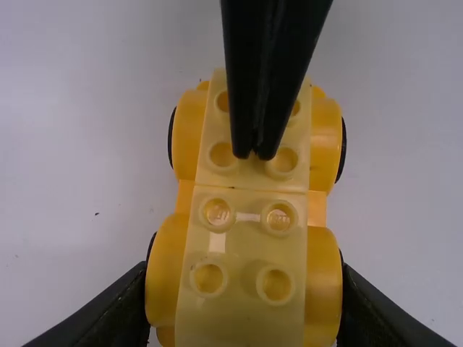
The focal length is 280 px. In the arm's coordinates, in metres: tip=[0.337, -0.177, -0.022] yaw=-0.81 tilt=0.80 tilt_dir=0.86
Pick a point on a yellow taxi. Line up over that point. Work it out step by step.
Yellow taxi: pixel (245, 246)
Where the gripper would land: (239, 278)
Gap right in the image: about 0.005 m
Gap up in the image: about 0.008 m
Image right, in the arm's axes = (cos(yaw), sin(yaw)) = (cos(-0.81), sin(-0.81)) = (0.689, -0.724)
Image up, in the arm's axes = (-sin(yaw), cos(yaw)) = (0.724, 0.689)
Move = gap right * image right + gap up * image up = 0.005 * (0.689, -0.724) + 0.008 * (0.724, 0.689) = (0.009, 0.002) m
Target = tip + move = (0.337, -0.177) + (0.009, 0.002) = (0.346, -0.175) m
Distance to move = sqrt(0.009^2 + 0.002^2) = 0.009 m
Lined up already (within 0.02 m)? 0.009 < 0.02, so yes
